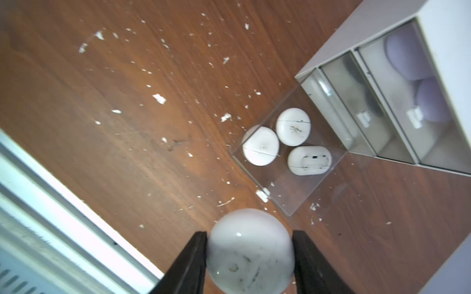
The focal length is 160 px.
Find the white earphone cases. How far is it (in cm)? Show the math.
Pixel: (293, 126)
Edges: (277, 134), (310, 119)
Span in pixels = √((310 - 277)² + (134 - 119)²) = 36 px
Actual span ≈ 5.5 cm
Distance from the camera = focal length × actual span / span in pixels = 160 × 5.5 / 36 = 24.4 cm
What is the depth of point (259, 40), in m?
0.238
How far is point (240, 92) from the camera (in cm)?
23.7
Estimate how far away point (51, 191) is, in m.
0.190
